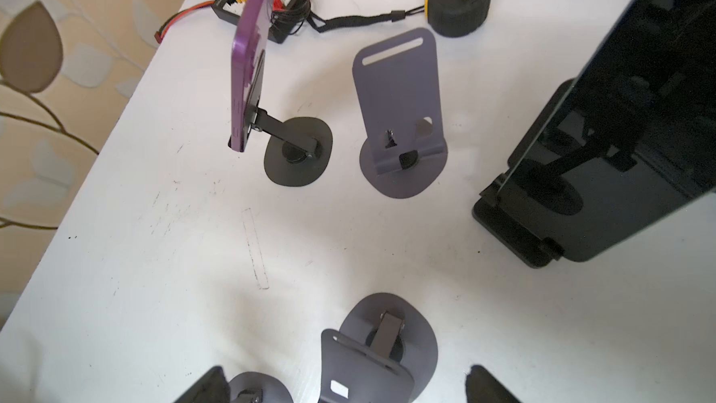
If the tape measure were moved halfway toward the magenta phone, would it then be right of the magenta phone in the camera's view?
=> yes
From the camera's view, which side of the magenta phone, right or left, is farther from the gripper?
=> left
Moving the magenta phone and the tape measure only sideways so that one eclipses the other as seen from the camera, which gets eclipsed, the magenta phone or the tape measure?
=> the tape measure
Would `dist(the magenta phone) > dist(the tape measure)` evaluate to true, with dist measured from the camera?
=> no
From the camera's view, to sweep the tape measure away from the gripper, do you sweep to the left?
=> no
